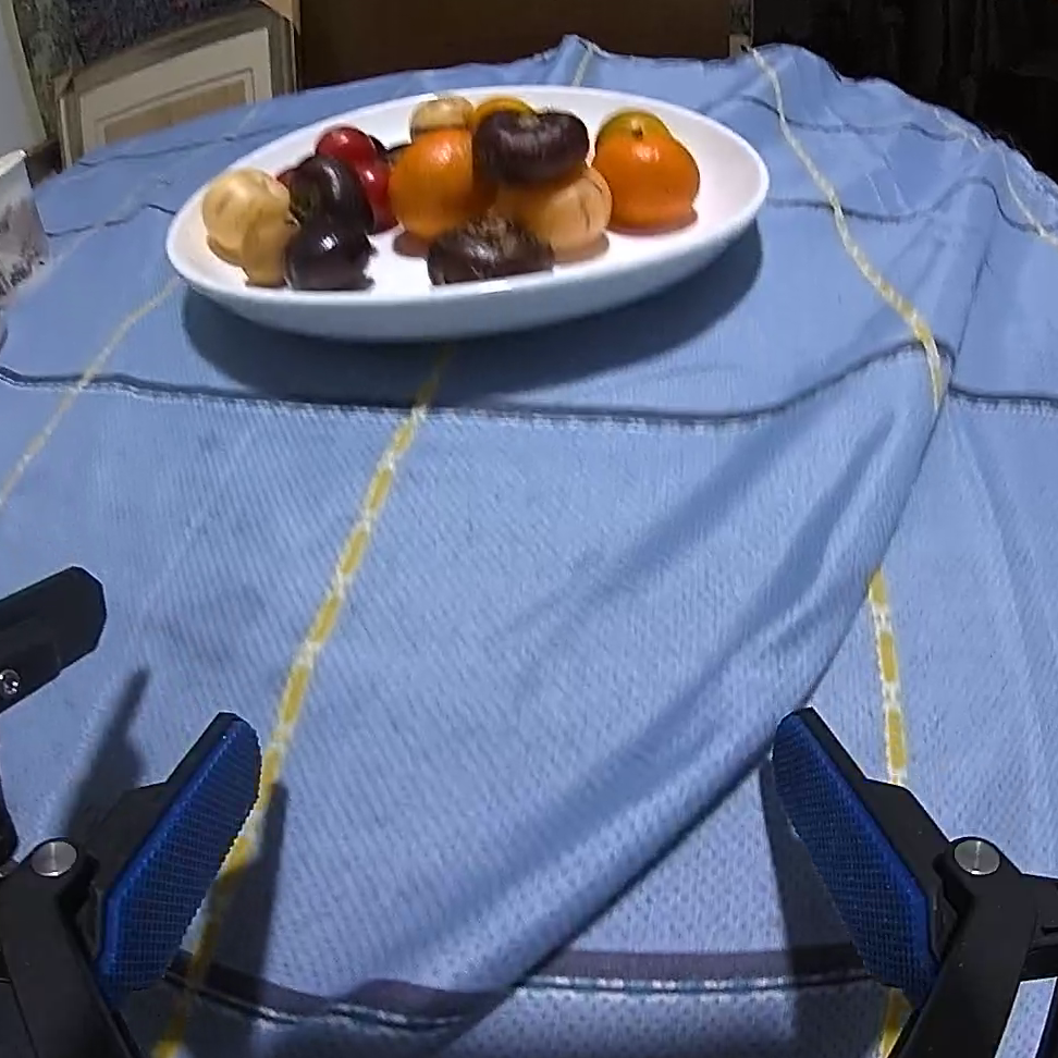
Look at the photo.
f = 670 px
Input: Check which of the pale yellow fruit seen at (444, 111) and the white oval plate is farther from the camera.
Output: pale yellow fruit
